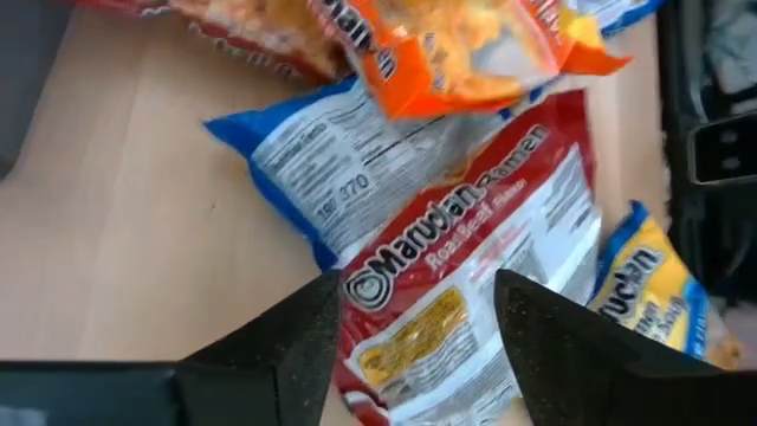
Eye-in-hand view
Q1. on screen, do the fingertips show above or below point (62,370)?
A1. Above.

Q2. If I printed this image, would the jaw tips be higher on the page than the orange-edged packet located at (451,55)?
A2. No.

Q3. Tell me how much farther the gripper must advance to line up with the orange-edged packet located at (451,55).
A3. About 54 mm.

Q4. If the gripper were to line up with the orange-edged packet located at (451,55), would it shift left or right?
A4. Right.

